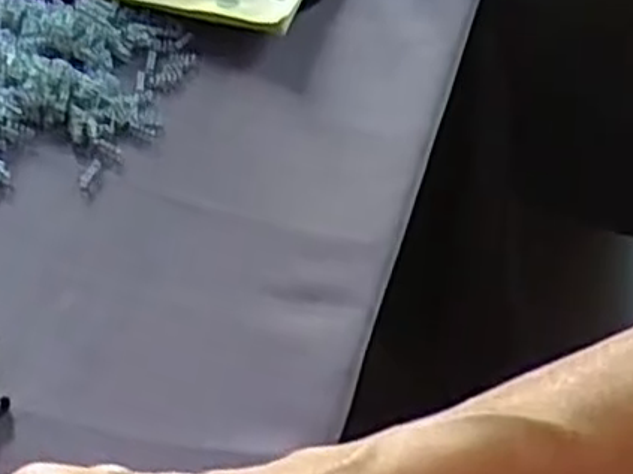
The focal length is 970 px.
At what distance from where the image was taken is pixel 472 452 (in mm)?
289

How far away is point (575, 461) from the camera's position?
30.3 centimetres

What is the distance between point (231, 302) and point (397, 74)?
17.1cm

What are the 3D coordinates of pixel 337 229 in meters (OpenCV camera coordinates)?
(0.009, -0.003, 0.422)

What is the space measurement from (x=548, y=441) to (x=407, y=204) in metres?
0.156

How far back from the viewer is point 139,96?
469mm

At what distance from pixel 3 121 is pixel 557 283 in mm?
468

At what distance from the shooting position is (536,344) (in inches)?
31.44

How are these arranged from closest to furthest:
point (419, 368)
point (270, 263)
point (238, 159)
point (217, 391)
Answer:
point (217, 391) < point (270, 263) < point (238, 159) < point (419, 368)

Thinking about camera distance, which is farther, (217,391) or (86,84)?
(86,84)

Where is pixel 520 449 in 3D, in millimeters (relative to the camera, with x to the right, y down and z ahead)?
(62, 65, 295)

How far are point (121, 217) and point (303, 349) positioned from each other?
0.101m

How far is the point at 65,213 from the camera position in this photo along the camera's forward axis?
0.419m

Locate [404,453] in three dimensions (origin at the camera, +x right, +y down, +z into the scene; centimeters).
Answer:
(2.6, 6.2, 28.2)

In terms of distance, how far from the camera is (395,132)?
0.469 metres

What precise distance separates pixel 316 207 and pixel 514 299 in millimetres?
379

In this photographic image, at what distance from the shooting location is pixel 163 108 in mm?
465

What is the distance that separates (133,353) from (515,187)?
0.377m

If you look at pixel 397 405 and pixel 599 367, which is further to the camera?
pixel 397 405

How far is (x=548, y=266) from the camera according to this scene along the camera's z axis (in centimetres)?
75.0

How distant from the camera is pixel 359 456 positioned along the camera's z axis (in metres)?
0.278

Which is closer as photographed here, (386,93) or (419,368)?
(386,93)

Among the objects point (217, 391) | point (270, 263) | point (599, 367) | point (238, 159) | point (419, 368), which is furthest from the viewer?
point (419, 368)
